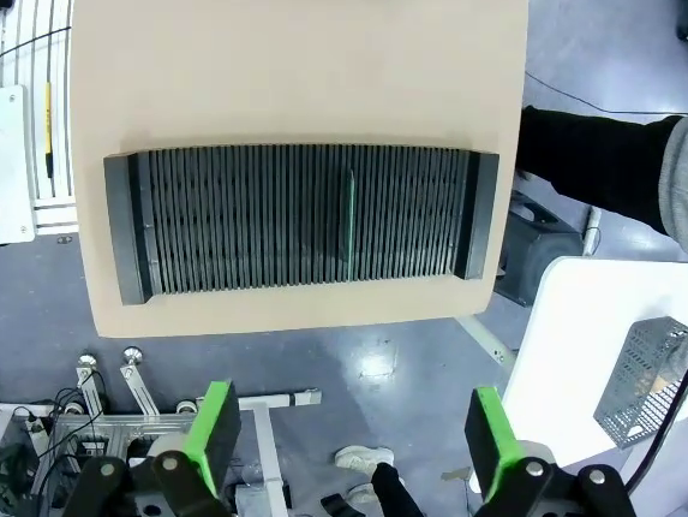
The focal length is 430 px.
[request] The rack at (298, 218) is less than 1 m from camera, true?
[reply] yes
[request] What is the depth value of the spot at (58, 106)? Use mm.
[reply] Roughly 520 mm.
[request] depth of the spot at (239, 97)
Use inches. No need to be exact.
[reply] Looks like 19 in.
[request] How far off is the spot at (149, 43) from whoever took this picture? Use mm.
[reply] About 423 mm.
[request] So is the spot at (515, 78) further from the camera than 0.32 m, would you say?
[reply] yes
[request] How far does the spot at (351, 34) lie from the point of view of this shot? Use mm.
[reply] It's 479 mm away.
